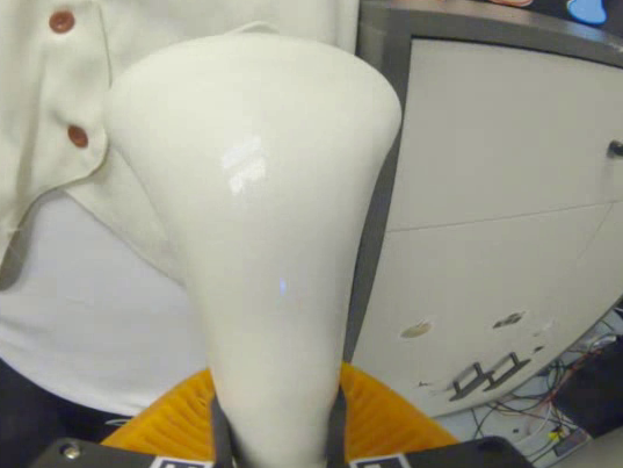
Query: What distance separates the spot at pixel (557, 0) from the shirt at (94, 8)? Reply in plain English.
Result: roughly 0.839 meters
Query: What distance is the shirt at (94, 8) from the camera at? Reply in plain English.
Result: Roughly 0.125 meters.
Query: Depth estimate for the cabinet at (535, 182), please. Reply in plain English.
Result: Roughly 0.225 meters.
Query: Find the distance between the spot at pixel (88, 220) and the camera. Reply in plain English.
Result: It's roughly 0.197 meters from the lens.
